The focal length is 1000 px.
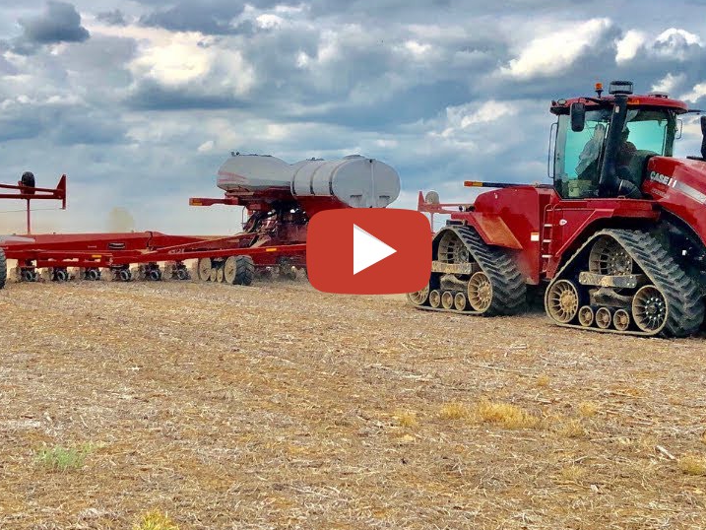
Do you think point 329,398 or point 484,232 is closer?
point 329,398

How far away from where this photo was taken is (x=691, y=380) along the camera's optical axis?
33.7ft

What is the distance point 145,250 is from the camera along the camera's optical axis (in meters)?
26.1

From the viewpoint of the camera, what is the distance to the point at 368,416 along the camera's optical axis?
8.50m

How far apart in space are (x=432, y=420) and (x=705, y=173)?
754 cm

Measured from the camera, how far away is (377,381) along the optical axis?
10.1 metres

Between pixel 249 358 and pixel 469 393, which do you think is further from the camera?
pixel 249 358

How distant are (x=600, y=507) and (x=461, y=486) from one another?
2.95ft

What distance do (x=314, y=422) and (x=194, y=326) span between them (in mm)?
6924

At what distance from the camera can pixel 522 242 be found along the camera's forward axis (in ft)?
56.1

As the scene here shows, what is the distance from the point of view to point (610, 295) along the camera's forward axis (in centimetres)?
1502

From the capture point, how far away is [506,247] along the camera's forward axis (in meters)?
17.3

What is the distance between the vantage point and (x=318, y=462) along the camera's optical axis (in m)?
6.96

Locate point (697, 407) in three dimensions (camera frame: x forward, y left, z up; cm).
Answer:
(886, -306, -126)

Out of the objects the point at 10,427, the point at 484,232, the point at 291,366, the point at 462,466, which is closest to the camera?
the point at 462,466

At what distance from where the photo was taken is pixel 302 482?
646cm

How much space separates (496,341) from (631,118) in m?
4.52

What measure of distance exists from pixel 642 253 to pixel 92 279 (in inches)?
651

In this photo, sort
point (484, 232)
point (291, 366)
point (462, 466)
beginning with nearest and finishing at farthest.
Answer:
point (462, 466) → point (291, 366) → point (484, 232)

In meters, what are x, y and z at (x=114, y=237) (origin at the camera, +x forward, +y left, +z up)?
(26.38, 6.26, 0.71)

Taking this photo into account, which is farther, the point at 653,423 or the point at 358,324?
the point at 358,324

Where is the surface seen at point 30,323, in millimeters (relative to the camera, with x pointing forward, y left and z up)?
(15393, 4937, -895)

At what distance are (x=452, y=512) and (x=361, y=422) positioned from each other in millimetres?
2508
